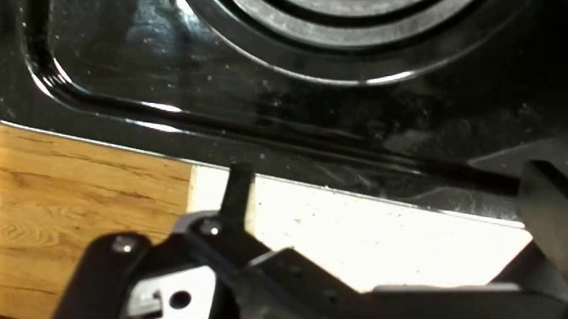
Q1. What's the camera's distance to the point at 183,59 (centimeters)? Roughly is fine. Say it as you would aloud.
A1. Twenty-three centimetres.

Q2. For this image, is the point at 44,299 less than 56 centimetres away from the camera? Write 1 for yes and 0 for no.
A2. 0

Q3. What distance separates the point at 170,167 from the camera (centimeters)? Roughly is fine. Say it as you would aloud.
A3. One hundred twenty-two centimetres.

